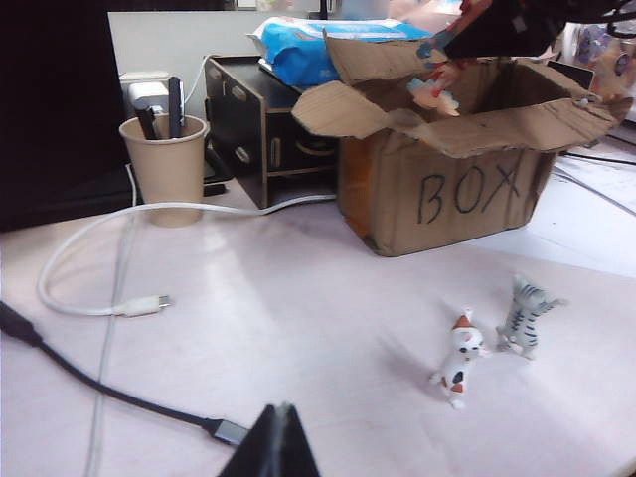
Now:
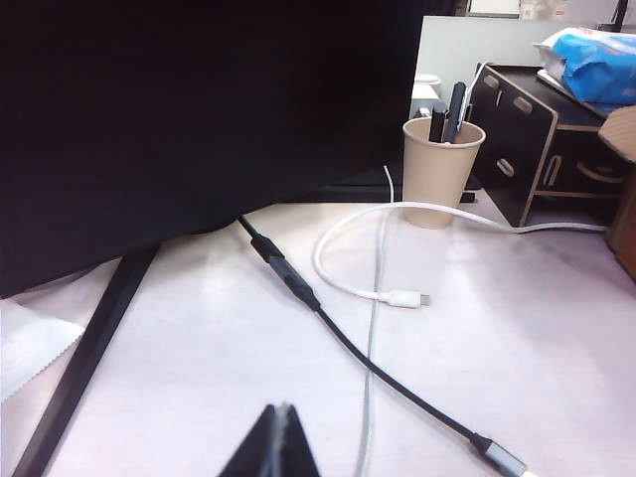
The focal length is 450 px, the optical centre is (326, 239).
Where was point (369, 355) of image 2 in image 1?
[100, 376]
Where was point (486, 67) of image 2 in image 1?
[209, 59]
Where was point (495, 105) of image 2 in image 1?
[223, 96]
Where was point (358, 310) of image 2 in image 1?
[90, 331]
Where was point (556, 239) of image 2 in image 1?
[298, 213]
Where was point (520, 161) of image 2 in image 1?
[252, 147]
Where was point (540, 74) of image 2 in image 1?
[260, 62]
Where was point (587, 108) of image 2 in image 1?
[296, 91]
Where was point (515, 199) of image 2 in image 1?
[258, 183]
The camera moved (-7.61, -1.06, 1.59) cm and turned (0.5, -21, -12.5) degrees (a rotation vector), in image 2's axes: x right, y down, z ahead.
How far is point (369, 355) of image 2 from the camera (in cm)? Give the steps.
Same point in image 1: (100, 376)
Lens distortion: small
Corrected for the turn = (100, 376) rotated by (-0.5, 21, 12.5) degrees = (259, 335)
Shift in x = 259 - 369 = -110 px
Pixels from centre = 259 - 326 = -67 px
Depth = (focal length * move right - pixels from centre * move ahead) / shift = (450 * (-7.61) - (-67) * 1.59) / (-110) = (-3424.5 - (-106.53)) / (-110) = -3317.97 / (-110) = 30.2 cm
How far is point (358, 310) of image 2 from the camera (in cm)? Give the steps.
Same point in image 1: (90, 331)
Lens distortion: small
Corrected for the turn = (90, 331) rotated by (-0.5, 21, 12.5) degrees = (260, 294)
Shift in x = 260 - 358 = -98 px
Pixels from centre = 260 - 326 = -66 px
Depth = (focal length * move right - pixels from centre * move ahead) / shift = (450 * (-7.61) - (-66) * 1.59) / (-98) = (-3424.5 - (-104.94)) / (-98) = -3319.56 / (-98) = 33.9 cm
